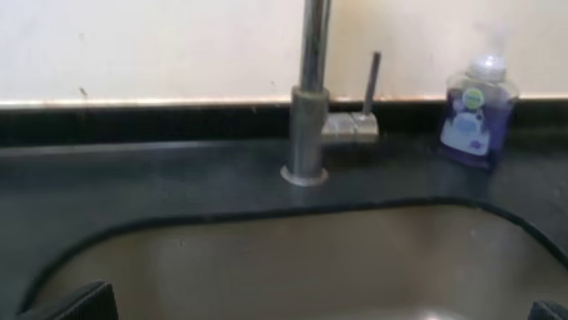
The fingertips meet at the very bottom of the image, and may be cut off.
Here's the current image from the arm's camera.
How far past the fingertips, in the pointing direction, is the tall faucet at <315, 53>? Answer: 31.4 centimeters
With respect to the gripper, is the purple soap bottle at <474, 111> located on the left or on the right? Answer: Right
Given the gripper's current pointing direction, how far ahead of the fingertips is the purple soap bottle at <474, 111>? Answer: 38.1 centimeters
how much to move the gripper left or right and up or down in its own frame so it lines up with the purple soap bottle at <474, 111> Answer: 16.8 centimeters to the right, then 9.4 centimeters down
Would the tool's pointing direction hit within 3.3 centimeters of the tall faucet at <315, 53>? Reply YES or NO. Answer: YES
